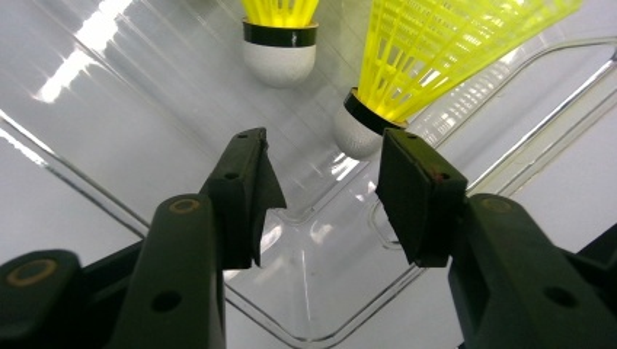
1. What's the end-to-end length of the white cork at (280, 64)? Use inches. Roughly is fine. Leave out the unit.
1
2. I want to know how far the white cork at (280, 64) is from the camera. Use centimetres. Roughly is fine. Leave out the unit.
11
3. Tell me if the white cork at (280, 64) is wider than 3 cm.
Nope
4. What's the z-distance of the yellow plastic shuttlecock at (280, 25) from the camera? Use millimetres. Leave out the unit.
101
